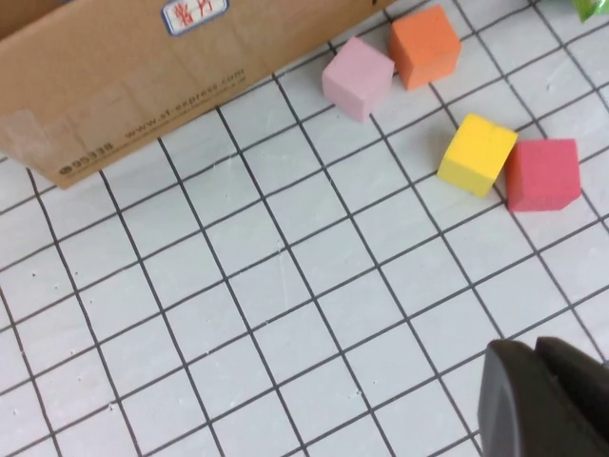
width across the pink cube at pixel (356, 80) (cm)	4.5
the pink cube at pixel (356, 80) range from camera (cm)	38.9
